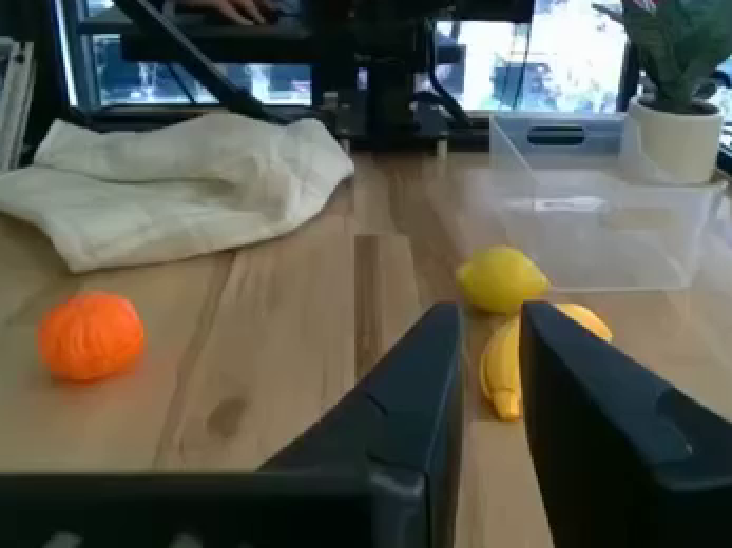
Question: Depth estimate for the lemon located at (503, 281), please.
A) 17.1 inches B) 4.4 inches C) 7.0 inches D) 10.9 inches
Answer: A

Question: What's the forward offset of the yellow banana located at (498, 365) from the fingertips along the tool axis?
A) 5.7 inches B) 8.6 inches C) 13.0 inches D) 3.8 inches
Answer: B

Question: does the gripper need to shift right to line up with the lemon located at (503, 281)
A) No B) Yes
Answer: B

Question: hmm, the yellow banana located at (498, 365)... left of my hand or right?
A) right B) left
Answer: A

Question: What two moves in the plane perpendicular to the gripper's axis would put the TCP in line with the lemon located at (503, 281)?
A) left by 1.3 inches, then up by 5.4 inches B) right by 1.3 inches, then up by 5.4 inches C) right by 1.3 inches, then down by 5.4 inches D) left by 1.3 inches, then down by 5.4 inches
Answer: C

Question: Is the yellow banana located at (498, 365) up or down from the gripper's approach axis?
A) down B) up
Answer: A

